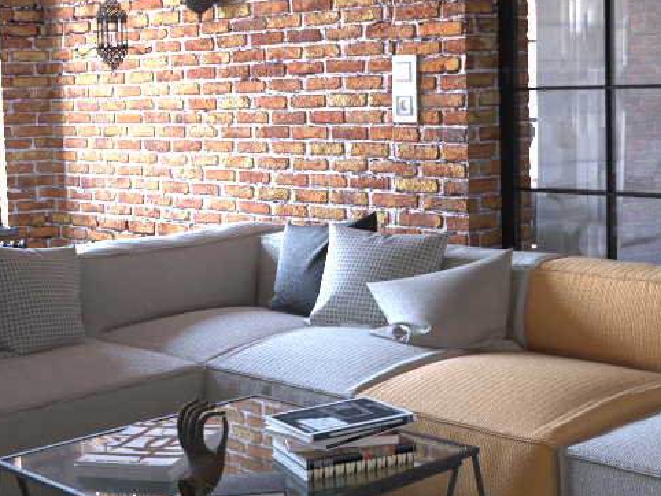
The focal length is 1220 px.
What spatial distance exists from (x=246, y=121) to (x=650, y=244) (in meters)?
1.98

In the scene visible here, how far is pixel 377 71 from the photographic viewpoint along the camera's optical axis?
4.74m

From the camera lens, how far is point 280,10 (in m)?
5.11

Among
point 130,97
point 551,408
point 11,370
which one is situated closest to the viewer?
point 551,408

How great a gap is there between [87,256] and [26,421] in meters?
1.06

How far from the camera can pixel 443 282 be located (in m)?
3.85

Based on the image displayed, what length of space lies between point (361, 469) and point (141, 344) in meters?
1.74

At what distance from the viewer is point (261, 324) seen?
4.18 meters

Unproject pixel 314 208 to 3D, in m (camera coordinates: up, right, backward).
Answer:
(0.16, -0.06, -5.09)

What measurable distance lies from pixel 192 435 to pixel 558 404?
118 cm

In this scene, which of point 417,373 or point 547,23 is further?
point 547,23

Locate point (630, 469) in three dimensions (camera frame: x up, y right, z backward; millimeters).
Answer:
(-498, 674, -2736)

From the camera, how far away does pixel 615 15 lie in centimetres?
414

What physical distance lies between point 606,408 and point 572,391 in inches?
4.6

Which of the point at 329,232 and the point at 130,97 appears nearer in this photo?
the point at 329,232

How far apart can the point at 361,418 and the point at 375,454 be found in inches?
3.4

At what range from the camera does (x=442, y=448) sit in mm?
2699

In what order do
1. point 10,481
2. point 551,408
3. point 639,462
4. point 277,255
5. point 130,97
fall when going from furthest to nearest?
1. point 130,97
2. point 277,255
3. point 10,481
4. point 551,408
5. point 639,462

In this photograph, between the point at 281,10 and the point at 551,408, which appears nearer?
the point at 551,408

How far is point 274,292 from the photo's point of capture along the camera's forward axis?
4.50m

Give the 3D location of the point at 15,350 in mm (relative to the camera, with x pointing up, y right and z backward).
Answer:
(-316, -977, -3847)

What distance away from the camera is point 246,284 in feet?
15.7

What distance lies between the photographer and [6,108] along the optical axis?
647cm
